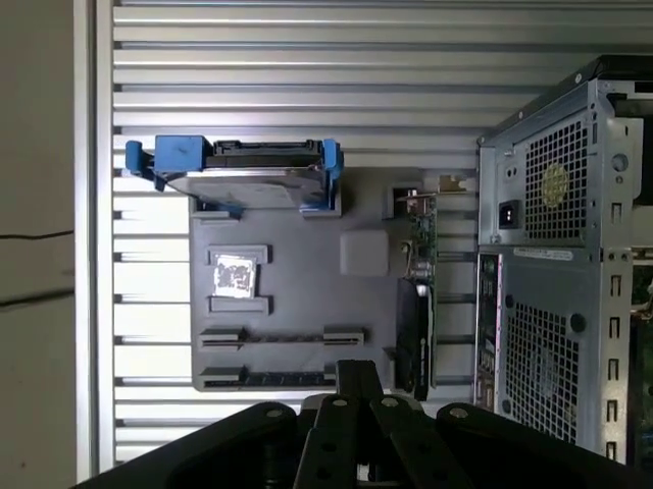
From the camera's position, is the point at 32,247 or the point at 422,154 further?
the point at 32,247

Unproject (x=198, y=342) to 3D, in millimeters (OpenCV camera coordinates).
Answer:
(-112, 82, 351)

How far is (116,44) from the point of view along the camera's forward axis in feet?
1.23

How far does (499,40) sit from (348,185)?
0.649 ft

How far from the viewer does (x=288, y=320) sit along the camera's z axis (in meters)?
0.37

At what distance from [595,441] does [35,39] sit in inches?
60.70

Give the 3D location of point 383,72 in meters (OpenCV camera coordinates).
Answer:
(0.052, -0.164, 0.375)

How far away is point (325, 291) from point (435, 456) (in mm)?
291

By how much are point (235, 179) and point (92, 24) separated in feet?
0.91

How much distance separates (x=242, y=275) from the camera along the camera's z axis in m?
0.36

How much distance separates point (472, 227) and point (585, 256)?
15.9cm

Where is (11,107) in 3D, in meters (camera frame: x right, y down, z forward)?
(-0.920, -0.412, 1.163)

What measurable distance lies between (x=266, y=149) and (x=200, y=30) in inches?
9.00

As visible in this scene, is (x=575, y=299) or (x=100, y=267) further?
(x=100, y=267)

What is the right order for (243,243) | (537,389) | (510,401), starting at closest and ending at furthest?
(537,389), (510,401), (243,243)

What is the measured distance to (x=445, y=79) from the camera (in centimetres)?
37.5

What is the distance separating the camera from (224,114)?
37.5cm

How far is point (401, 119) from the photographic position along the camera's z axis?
1.233 feet

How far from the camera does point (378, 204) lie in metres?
0.37

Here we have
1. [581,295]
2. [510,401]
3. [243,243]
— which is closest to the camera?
[581,295]

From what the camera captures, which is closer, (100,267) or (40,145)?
(100,267)

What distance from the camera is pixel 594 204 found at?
0.713 ft

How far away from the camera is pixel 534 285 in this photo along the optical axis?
0.900 feet
